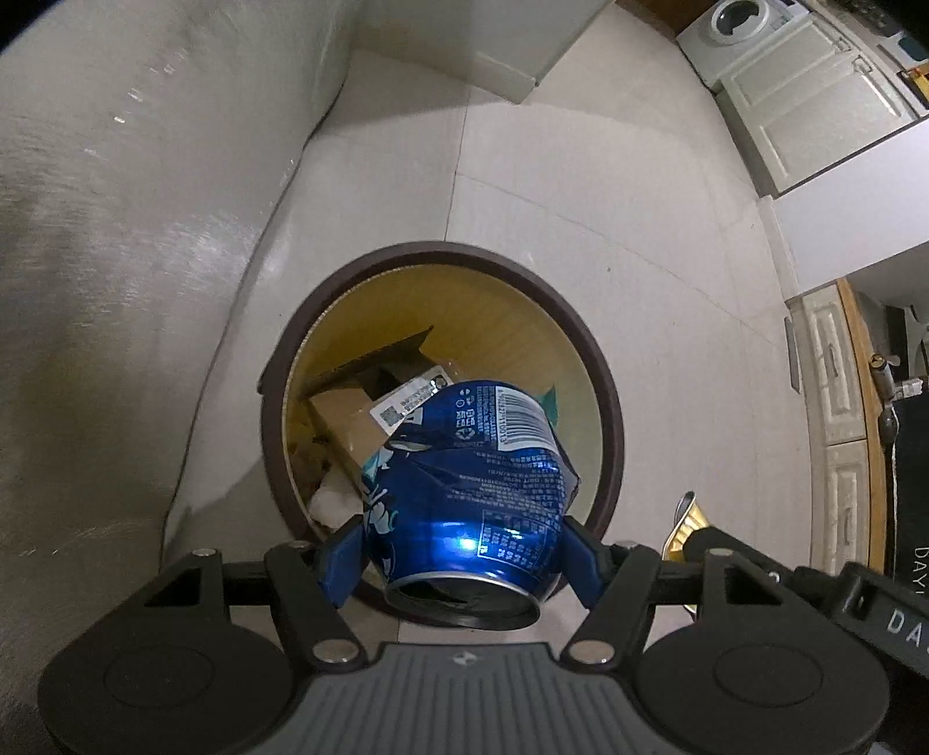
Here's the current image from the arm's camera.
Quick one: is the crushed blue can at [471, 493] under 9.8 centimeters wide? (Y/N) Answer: Y
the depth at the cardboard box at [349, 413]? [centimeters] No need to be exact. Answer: 32 centimeters
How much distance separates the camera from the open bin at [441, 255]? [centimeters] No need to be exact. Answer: 28 centimeters
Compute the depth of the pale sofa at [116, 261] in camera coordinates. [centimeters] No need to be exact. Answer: 16 centimeters
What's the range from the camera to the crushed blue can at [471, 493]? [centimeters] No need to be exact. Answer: 13 centimeters
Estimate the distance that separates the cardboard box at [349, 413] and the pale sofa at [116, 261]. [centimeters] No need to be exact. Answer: 20 centimeters
